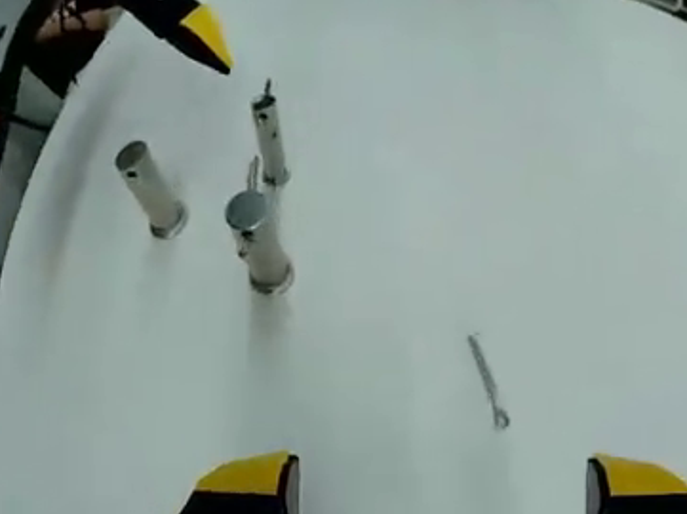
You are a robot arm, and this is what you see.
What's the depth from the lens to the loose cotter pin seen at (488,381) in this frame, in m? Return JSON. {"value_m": 0.192}
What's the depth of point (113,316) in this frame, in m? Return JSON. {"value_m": 0.211}
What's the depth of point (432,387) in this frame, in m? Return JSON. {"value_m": 0.192}
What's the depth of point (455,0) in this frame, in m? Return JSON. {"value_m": 0.373}
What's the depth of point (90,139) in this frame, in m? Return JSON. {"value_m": 0.280}
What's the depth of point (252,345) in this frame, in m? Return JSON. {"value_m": 0.204}
